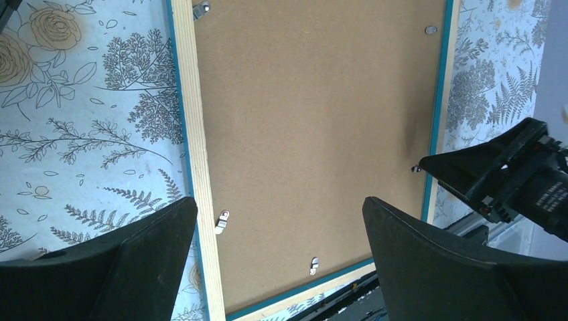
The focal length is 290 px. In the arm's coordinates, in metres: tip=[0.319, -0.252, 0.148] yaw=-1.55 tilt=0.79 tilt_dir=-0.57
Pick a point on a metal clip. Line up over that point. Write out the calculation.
Metal clip: pixel (222, 223)
Where the gripper would land: (211, 154)
Gap right in the picture ~ 0.008 m
Gap up in the picture ~ -0.069 m
Picture right, in the arm's axes = (cos(yaw), sin(yaw)) = (cos(-1.55), sin(-1.55)) = (0.021, -1.000)
Picture up, in the arm's axes = (-sin(yaw), cos(yaw)) = (1.000, 0.021)
Move = gap right * picture right + gap up * picture up = 0.008 * (0.021, -1.000) + (-0.069) * (1.000, 0.021) = (-0.069, -0.009) m
Goal = tip + move = (0.319, -0.252) + (-0.069, -0.009) = (0.250, -0.261) m
Length of the move = sqrt((-0.069)**2 + (-0.009)**2) = 0.070 m
Lined up before the move (within 0.02 m)? 0.070 >= 0.02, so no
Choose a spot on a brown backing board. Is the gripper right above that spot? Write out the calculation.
Brown backing board: pixel (318, 68)
Where the gripper would land: (211, 154)
Gap right in the picture ~ 0.115 m
Gap up in the picture ~ 0.080 m
Picture right, in the arm's axes = (cos(yaw), sin(yaw)) = (cos(-1.55), sin(-1.55)) = (0.021, -1.000)
Picture up, in the arm's axes = (-sin(yaw), cos(yaw)) = (1.000, 0.021)
Move = gap right * picture right + gap up * picture up = 0.115 * (0.021, -1.000) + 0.080 * (1.000, 0.021) = (0.082, -0.113) m
Goal = tip + move = (0.319, -0.252) + (0.082, -0.113) = (0.401, -0.365) m
Length of the move = sqrt(0.082**2 + (-0.113)**2) = 0.140 m
Lined up (within 0.02 m)? 0.140 >= 0.02, so no
